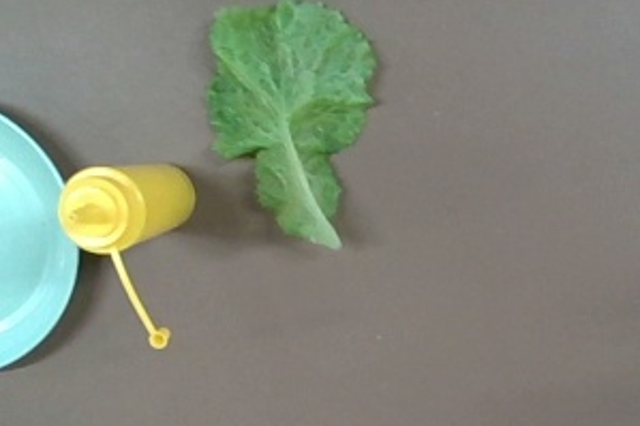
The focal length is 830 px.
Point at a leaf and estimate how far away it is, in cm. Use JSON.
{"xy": [287, 97], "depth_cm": 55.7}
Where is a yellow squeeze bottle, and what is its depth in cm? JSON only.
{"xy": [112, 208], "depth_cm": 44.0}
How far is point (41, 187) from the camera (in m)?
0.574
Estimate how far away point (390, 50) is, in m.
0.570
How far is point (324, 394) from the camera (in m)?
0.617
